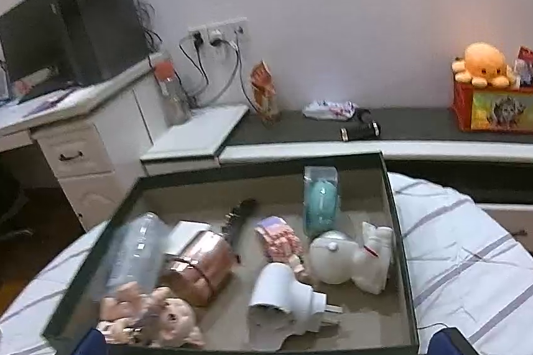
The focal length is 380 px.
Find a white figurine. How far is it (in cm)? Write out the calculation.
Pixel: (370, 268)
Endpoints: (365, 291), (379, 227)
Apparent size = sqrt((379 - 365)^2 + (291 - 227)^2) = 66 px
True size: about 5.1 cm
Depth = focal length * true size / apparent size = 380 * 5.1 / 66 = 29.4 cm
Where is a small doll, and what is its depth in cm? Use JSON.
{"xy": [154, 322], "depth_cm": 26.8}
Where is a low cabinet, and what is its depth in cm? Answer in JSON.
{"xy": [459, 152], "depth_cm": 101.0}
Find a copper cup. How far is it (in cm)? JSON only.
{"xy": [204, 268], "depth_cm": 31.6}
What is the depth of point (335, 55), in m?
1.280
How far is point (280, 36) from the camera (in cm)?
128.7
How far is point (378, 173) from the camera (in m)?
0.381
